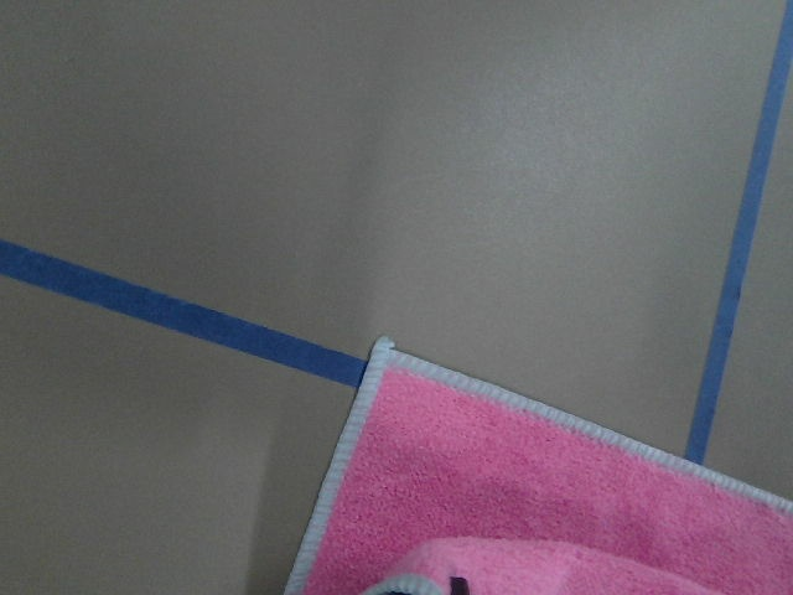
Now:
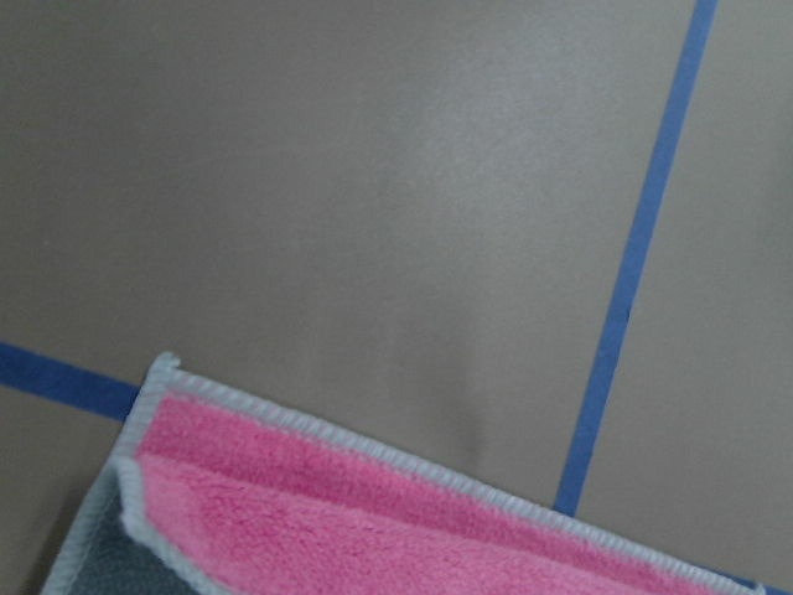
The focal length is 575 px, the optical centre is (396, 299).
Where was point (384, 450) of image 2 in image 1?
[549, 410]
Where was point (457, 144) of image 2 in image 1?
[592, 158]
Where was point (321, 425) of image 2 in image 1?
[500, 391]
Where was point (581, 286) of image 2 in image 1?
[698, 271]
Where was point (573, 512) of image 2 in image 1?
[701, 459]
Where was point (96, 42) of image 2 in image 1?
[322, 99]
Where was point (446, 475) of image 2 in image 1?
[598, 430]
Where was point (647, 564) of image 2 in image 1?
[764, 504]
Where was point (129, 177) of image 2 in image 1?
[351, 202]
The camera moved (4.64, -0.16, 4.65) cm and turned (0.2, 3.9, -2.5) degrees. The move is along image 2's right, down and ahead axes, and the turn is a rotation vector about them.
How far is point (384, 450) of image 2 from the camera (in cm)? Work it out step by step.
Match in image 1: (549, 410)
Lens distortion: small
With the camera's turn undone = (549, 410) rotated by (-0.2, -3.9, 2.5) degrees = (503, 416)
Shift in x = 503 − 384 = 119 px
Pixels from centre = 503 − 396 = 107 px
Depth = (focal length × move right − pixels from centre × move ahead) ÷ shift = (575 × 4.64 − 107 × 4.65) ÷ 119 = (2668 − 497.55) ÷ 119 = 2170.45 ÷ 119 = 18.2 cm
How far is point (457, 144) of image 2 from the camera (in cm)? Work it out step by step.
Match in image 1: (592, 158)
Lens distortion: small
With the camera's turn undone = (592, 158) rotated by (-0.2, -3.9, 2.5) degrees = (555, 171)
Shift in x = 555 − 457 = 98 px
Pixels from centre = 555 − 396 = 159 px
Depth = (focal length × move right − pixels from centre × move ahead) ÷ shift = (575 × 4.64 − 159 × 4.65) ÷ 98 = (2668 − 739.35) ÷ 98 = 1928.65 ÷ 98 = 19.7 cm
